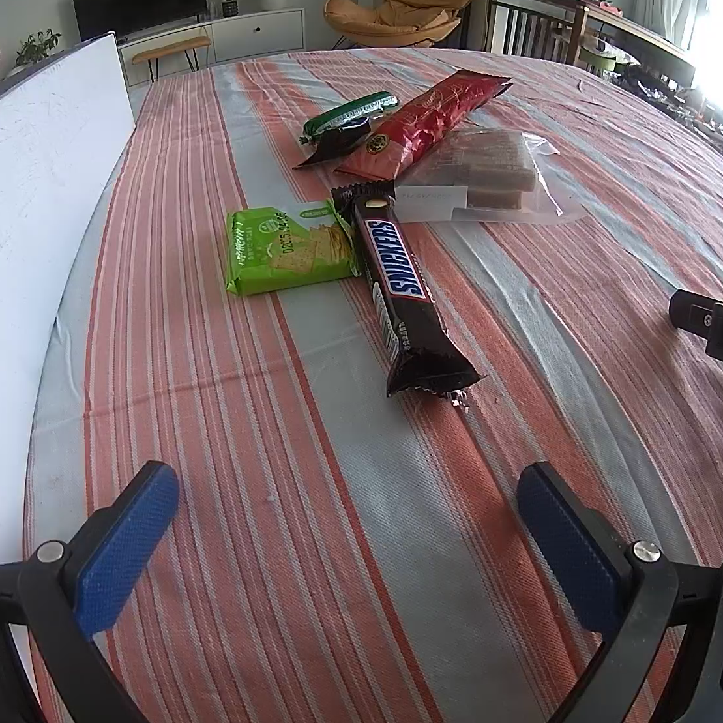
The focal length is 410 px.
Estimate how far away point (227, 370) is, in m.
0.143
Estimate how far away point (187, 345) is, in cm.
15.0
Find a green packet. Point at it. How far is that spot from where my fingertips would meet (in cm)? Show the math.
Where the fingertips would meet: pixel (343, 455), depth: about 13.1 cm
Green packet: pixel (276, 250), depth: about 16.7 cm
Ahead = object depth - fingertip depth = 16.7 - 13.1 = 3.6 cm
Right of the fingertips: about -2.8 cm
Down from the fingertips: about -7.7 cm
Straight-line distance = sqrt(ahead^2 + right^2 + down^2) = sqrt(3.6^2 + (-2.8)^2 + (-7.7)^2) = 8.9 cm
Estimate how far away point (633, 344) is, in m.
0.149
